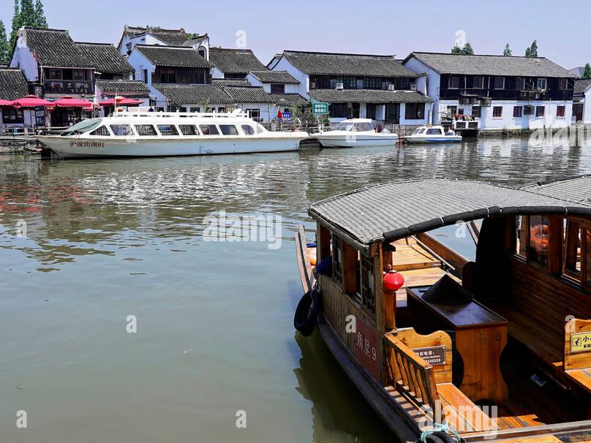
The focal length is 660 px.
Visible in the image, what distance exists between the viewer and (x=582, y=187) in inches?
340

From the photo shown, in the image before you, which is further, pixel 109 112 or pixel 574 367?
pixel 109 112

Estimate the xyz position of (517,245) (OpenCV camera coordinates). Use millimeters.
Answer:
(3000, 335, 9188)

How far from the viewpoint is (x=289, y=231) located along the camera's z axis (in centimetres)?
1835

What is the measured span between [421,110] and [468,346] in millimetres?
61553

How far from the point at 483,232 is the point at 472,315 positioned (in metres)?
2.41

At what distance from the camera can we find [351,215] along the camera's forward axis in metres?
8.06

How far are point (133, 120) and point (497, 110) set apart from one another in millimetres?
42529

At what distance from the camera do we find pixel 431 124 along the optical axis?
65813mm

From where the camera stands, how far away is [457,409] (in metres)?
6.18

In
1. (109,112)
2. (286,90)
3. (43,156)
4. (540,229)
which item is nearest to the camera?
(540,229)

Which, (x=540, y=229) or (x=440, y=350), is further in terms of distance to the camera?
(x=540, y=229)

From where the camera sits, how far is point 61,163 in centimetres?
3692

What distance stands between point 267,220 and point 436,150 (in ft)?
103

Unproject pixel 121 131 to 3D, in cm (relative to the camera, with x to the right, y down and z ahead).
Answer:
(-1055, -548, 3952)

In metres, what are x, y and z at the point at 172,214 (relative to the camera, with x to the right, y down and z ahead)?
(-3.97, -0.22, 20.91)

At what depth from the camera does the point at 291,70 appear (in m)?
63.2

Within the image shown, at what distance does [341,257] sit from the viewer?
8296 mm

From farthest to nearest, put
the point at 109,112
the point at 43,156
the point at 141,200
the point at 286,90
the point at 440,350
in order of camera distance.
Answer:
the point at 286,90
the point at 109,112
the point at 43,156
the point at 141,200
the point at 440,350

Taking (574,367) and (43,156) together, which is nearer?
(574,367)

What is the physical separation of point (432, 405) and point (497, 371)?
1.34 metres

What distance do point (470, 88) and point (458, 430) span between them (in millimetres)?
66172

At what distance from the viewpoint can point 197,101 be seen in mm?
52800
